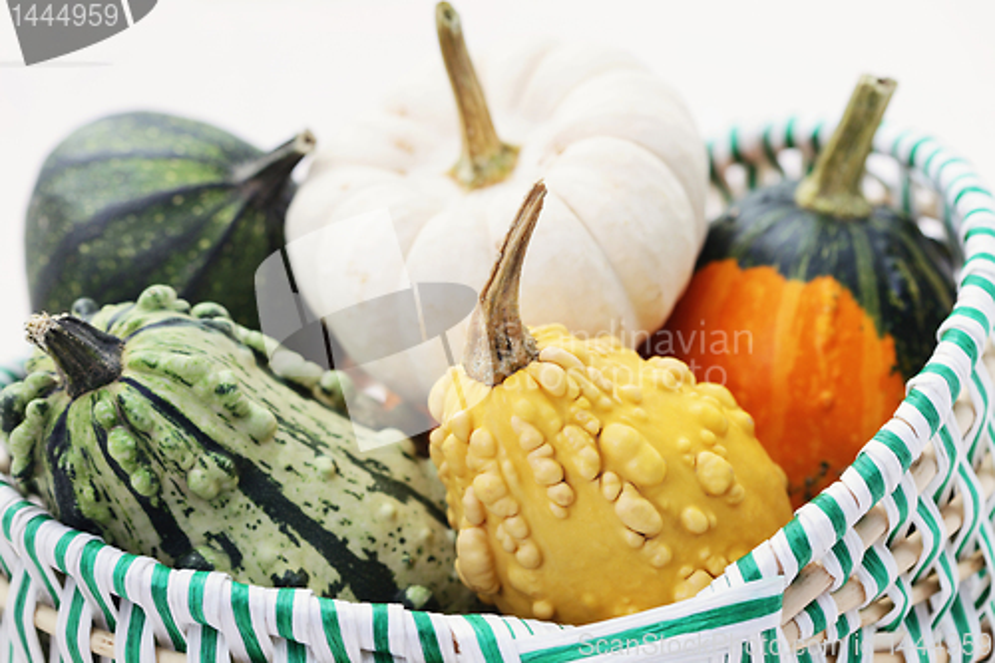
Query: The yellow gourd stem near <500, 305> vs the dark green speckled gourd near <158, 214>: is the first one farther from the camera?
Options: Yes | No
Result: No
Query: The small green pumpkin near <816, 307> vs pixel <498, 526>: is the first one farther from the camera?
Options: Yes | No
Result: Yes
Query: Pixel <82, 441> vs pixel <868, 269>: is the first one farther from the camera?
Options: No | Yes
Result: No
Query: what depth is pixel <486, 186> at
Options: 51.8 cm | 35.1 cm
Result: 35.1 cm
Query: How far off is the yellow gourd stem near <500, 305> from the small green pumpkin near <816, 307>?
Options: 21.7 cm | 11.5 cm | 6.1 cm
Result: 11.5 cm
